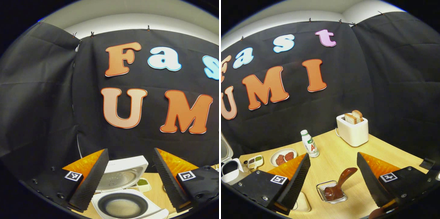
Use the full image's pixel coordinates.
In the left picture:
the spot at pixel [91, 146] or the spot at pixel [197, 73] farther away: the spot at pixel [91, 146]
camera depth of the spot at pixel [141, 145]: 0.63 m
the spot at pixel [187, 55] depth from viewpoint: 0.43 m
the spot at pixel [104, 114] range from camera: 0.72 m
the spot at pixel [123, 131] depth from viewpoint: 0.67 m
sensor-to-spot at pixel [95, 80] distance: 0.74 m
